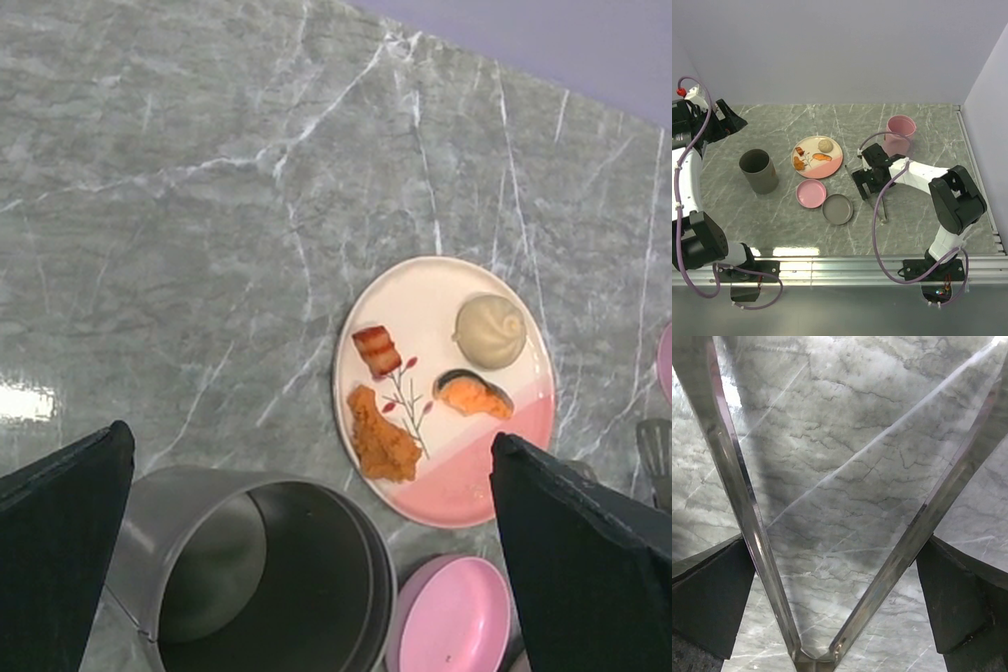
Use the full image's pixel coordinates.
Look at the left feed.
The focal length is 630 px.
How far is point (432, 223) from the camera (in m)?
0.511
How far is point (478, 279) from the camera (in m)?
0.515
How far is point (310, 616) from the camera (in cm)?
33.0
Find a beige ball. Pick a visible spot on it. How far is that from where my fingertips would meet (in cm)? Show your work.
Where the fingertips would meet: at (309, 444), depth ≈ 14.9 cm
Beige ball: at (491, 329), depth ≈ 47.9 cm
Forward = object depth − fingertip depth = 47.9 − 14.9 = 33.0 cm
Right of the fingertips ≈ 12.6 cm
Down from the fingertips ≈ -4.8 cm
Straight-line distance = √(forward² + right² + down²) = √(33.0² + 12.6² + (-4.8)²) = 35.6 cm
